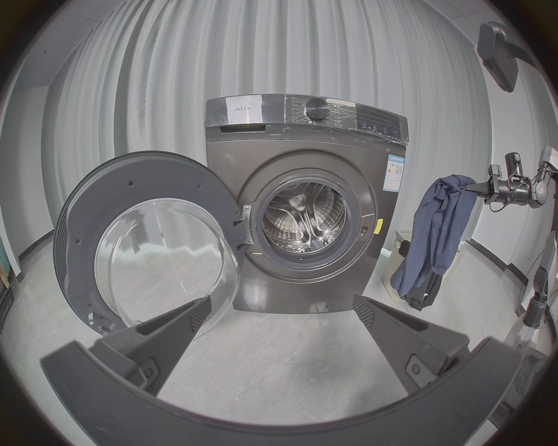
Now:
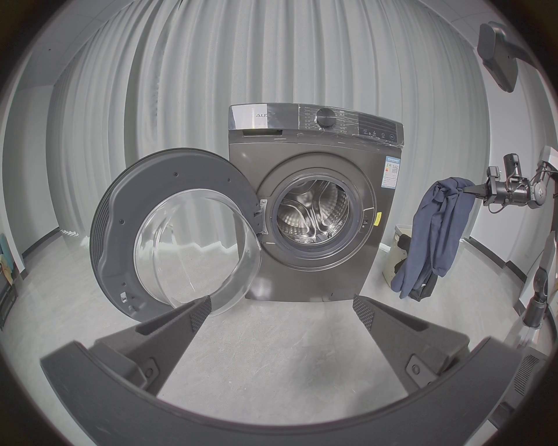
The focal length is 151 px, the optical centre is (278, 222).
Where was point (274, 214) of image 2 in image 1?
[259, 222]
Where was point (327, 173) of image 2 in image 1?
[321, 175]
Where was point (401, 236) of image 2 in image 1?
[402, 242]
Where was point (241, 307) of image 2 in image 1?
[229, 319]
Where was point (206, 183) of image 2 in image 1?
[171, 191]
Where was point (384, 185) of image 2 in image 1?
[386, 187]
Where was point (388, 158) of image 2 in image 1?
[391, 156]
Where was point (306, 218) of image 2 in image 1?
[299, 222]
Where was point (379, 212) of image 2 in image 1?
[380, 219]
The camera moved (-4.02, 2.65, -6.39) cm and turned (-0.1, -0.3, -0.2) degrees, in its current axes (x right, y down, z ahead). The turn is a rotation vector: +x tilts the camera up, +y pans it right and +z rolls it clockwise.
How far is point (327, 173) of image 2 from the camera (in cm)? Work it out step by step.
In image 1: (321, 175)
Lens distortion: small
Without the rotation = (321, 175) rotated by (0.1, 0.3, 0.2) degrees = (322, 175)
Shift in x = 322 - 327 = -5 px, too small to triangulate
Depth ~ 46.6 cm
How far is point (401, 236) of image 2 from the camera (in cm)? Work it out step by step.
In image 1: (402, 242)
Lens distortion: too large to triangulate
Depth ~ 68.6 cm
